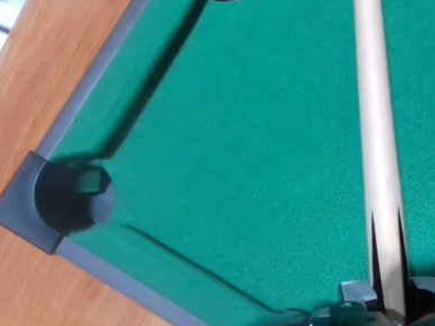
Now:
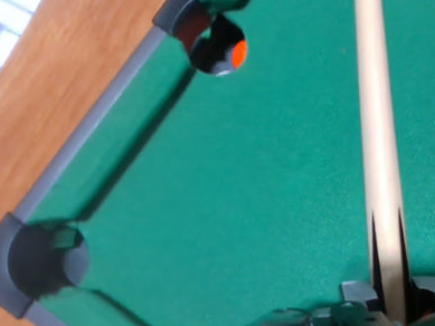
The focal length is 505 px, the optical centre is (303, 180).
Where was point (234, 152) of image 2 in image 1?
[253, 77]
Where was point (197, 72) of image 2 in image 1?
[208, 0]
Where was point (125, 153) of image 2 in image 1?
[144, 84]
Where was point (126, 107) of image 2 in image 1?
[141, 36]
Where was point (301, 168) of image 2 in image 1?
[323, 87]
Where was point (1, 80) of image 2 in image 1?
[13, 41]
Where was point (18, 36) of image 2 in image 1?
out of view
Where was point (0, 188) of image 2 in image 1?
[21, 146]
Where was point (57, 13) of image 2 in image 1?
out of view
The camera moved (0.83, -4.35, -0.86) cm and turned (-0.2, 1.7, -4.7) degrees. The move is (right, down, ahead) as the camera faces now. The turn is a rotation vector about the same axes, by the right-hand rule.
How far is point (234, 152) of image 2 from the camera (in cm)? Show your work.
In image 1: (253, 77)
Lens distortion: small
With the camera's turn undone = (253, 77) rotated by (0.2, -1.7, 4.7) degrees = (247, 70)
Parallax in y = 70 - 152 = -82 px
Pixels from centre = 70 - 180 = -110 px
Depth = (focal length × move down - pixels from centre × move ahead) / parallax = (505 × (-4.35) - (-110) × (-0.86)) / (-82) = (-2196.75 - 94.6) / (-82) = -2291.35 / (-82) = 27.9 cm
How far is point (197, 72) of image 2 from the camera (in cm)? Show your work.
In image 1: (208, 0)
Lens distortion: small
With the camera's turn undone = (208, 0) rotated by (0.2, -1.7, 4.7) degrees = (208, -11)
Parallax in y = -11 - 72 = -83 px
Pixels from centre = -11 - 180 = -191 px
Depth = (focal length × move down - pixels from centre × move ahead) / parallax = (505 × (-4.35) - (-191) × (-0.86)) / (-83) = (-2196.75 - 164.26) / (-83) = -2361.01 / (-83) = 28.4 cm
